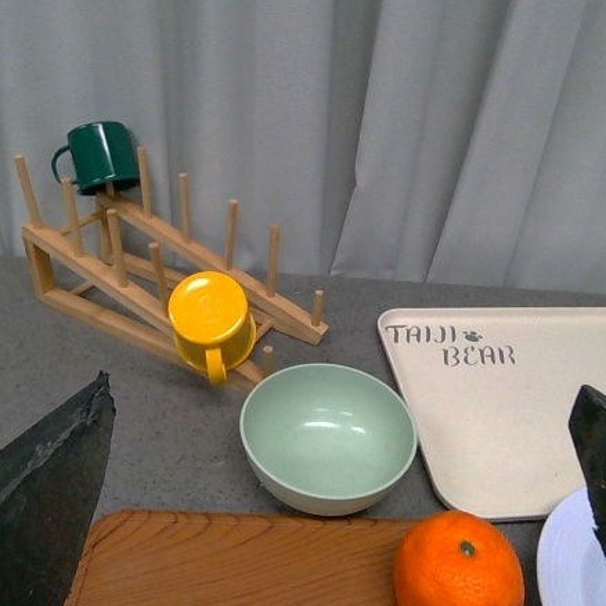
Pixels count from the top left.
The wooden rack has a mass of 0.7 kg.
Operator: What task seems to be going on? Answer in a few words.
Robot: Arranging mugs on a rack
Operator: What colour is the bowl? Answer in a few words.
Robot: Pale green
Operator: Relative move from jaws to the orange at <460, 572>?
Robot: 87 millimeters to the right, 218 millimeters down and 111 millimeters forward.
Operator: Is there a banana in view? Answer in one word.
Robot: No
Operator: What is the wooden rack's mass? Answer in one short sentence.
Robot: The wooden rack's mass is 0.7 kg.
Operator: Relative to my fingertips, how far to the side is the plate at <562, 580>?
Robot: 170 millimeters to the right.
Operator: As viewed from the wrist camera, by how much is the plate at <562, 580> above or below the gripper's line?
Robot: 272 millimeters down.
